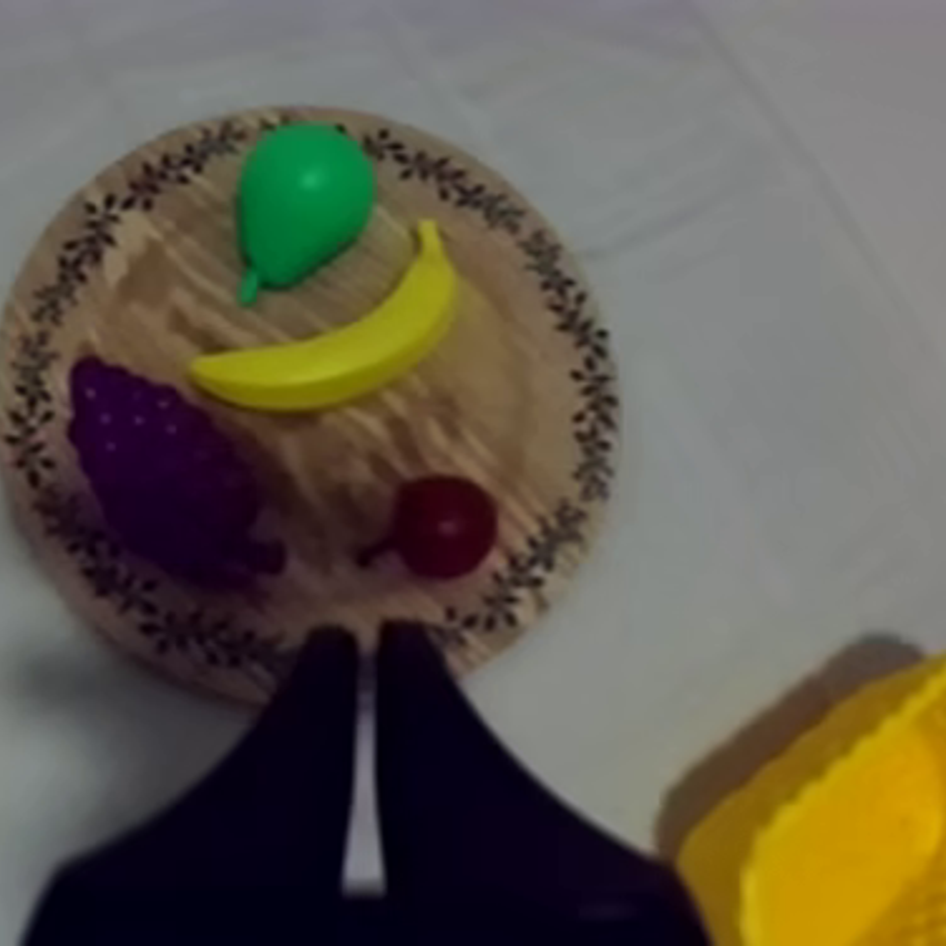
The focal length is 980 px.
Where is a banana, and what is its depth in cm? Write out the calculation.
Location: (325, 340)
Opposite edges: (237, 404), (453, 275)
Size in the image = √((453 - 237)² + (404 - 275)²) = 252 px
Real size ≈ 12.1 cm
Depth = focal length · real size / size in the image = 980 · 12.1 / 252 = 47.1 cm
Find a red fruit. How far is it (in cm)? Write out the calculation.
Location: (446, 524)
Opposite edges: (391, 518), (498, 537)
Size in the image = √((498 - 391)² + (537 - 518)²) = 109 px
Real size ≈ 4.8 cm
Depth = focal length · real size / size in the image = 980 · 4.8 / 109 = 43.2 cm
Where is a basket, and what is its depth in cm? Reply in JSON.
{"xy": [904, 808], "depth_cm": 49.3}
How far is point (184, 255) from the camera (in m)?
0.469
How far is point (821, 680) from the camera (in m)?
0.500
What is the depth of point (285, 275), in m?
0.460
